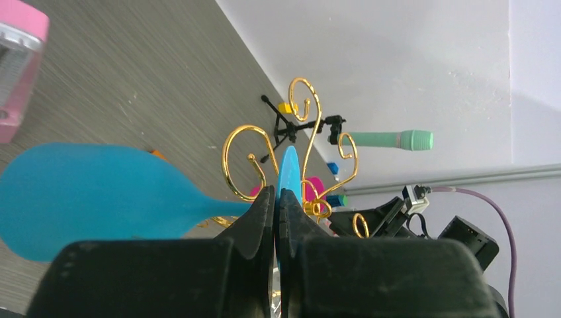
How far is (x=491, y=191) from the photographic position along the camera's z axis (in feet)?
3.080

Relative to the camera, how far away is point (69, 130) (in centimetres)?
40.2

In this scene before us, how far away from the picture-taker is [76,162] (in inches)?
6.73

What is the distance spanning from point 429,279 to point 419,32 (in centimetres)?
78.4

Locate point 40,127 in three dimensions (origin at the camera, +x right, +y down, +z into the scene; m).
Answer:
(-0.318, -0.042, 0.374)

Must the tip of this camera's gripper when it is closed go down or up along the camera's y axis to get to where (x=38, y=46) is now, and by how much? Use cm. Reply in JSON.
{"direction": "up", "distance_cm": 10.7}

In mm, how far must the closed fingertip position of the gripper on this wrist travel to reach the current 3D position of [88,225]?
106

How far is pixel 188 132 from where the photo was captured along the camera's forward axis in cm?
57.7

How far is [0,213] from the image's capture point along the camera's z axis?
0.160 meters

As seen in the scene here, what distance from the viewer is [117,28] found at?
483 mm

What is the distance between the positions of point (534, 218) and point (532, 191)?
0.309 ft

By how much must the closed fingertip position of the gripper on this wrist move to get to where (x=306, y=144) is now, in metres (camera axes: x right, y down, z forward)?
(0.093, -0.069, 0.837)

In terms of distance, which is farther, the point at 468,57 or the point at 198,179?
the point at 468,57

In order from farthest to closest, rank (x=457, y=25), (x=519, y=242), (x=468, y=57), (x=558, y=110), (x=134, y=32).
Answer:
(x=519, y=242), (x=558, y=110), (x=468, y=57), (x=457, y=25), (x=134, y=32)

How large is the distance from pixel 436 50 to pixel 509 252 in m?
0.610

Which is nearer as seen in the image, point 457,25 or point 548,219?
point 457,25

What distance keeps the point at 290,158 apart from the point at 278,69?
2.392 ft

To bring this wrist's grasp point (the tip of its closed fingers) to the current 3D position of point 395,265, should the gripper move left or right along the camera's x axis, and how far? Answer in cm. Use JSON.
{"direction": "right", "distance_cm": 1.6}

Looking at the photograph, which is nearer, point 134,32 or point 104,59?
point 104,59

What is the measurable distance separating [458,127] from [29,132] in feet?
3.257

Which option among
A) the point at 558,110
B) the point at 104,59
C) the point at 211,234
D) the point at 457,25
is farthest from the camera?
the point at 558,110

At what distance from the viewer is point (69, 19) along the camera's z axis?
0.425 meters

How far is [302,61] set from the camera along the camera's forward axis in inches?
31.86

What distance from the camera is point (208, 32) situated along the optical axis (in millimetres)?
667

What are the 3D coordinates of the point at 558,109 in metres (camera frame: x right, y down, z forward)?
(0.725, -0.130, 0.740)

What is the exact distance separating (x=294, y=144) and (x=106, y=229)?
2.557ft

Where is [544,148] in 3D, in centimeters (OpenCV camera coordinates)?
(78.5, -3.2, 84.0)
